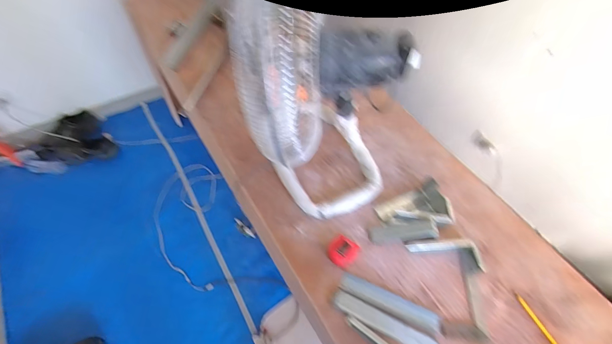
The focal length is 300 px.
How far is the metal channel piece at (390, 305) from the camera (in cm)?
68.0
